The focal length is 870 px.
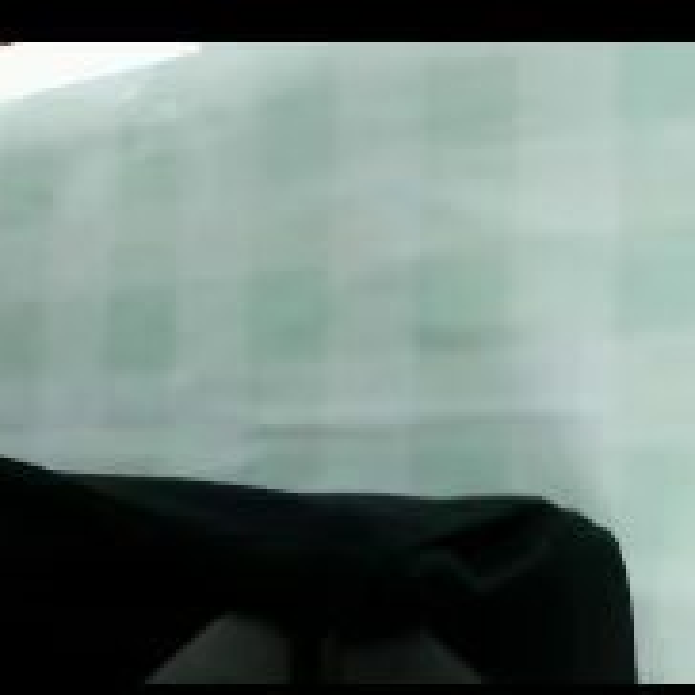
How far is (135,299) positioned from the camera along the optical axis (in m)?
0.42

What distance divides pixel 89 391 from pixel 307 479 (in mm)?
124

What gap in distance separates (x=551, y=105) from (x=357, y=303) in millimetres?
110

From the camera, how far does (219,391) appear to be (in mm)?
394

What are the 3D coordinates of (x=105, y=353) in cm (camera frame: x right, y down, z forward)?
(-11.8, 0.3, 42.1)

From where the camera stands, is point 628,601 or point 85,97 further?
point 85,97

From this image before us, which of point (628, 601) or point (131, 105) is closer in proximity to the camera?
point (628, 601)

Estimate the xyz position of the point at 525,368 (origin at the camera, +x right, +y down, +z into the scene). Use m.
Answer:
(0.069, 0.008, 0.344)

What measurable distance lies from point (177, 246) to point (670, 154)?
21.5cm

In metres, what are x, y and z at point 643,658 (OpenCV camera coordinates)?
(0.105, 0.111, 0.310)

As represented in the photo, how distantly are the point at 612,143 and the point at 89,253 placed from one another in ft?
0.81

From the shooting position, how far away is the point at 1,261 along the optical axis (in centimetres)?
45.4

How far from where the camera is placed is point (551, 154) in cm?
35.7

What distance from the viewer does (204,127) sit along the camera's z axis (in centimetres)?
42.0

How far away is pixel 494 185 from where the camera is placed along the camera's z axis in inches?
14.31

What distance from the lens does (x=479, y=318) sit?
355 millimetres

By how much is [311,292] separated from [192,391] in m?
0.07

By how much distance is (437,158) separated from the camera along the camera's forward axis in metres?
0.38

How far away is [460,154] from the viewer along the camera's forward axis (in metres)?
0.37

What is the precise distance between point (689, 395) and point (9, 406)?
317 mm
